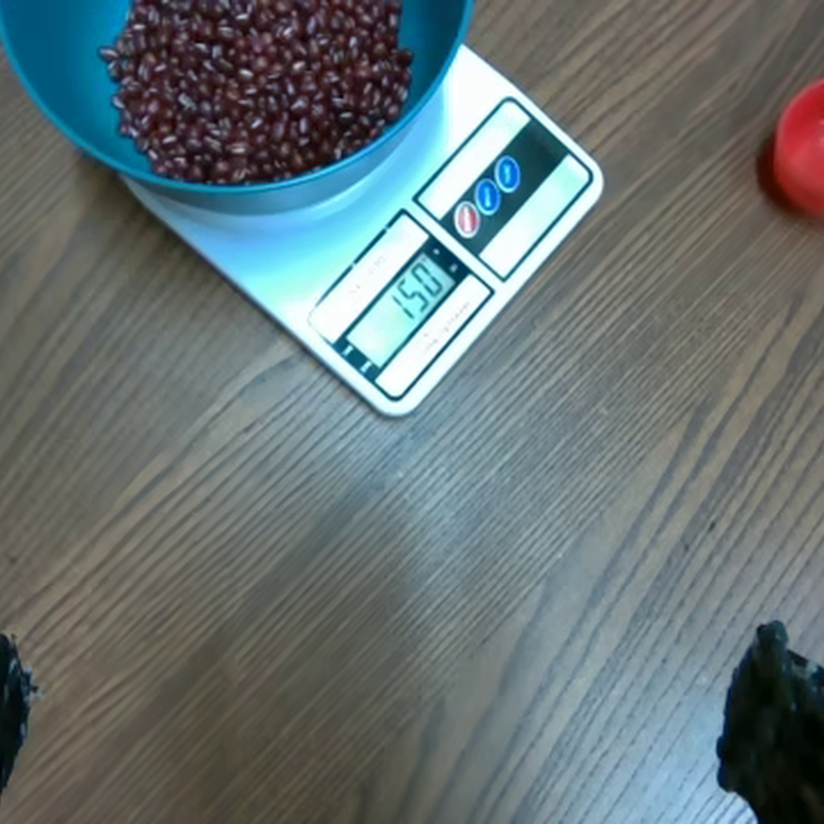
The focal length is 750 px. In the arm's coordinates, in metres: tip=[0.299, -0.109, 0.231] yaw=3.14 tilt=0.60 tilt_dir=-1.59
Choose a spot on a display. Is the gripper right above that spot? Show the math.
Display: at (413, 296)
Where the gripper would land: (378, 569)
Offset right in the image ≈ 0.014 m
Offset up in the image ≈ 0.120 m
Image right, in the arm's axes = (cos(yaw), sin(yaw)) = (cos(3.14), sin(3.14)) = (-1.000, 0.002)
Image up, in the arm's axes = (-sin(yaw), cos(yaw)) = (-0.002, -1.000)
Move = offset right × image right + offset up × image up = 0.014 × (-1.000, 0.002) + 0.120 × (-0.002, -1.000) = (-0.014, -0.120) m
Target = tip + move = (0.299, -0.109) + (-0.014, -0.120) = (0.285, -0.229) m
Length of the move = √((-0.014)² + (-0.120)²) = 0.121 m
Lined up (within 0.02 m)? 0.121 ≥ 0.02, so no
